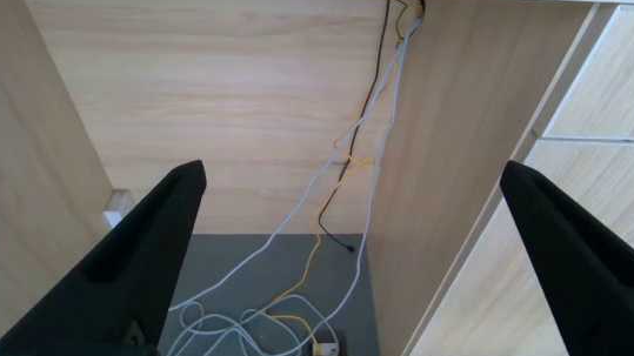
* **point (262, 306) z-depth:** 1080 mm
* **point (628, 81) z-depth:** 328 mm
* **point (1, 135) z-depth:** 703 mm
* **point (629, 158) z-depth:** 388 mm
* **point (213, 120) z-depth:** 939 mm
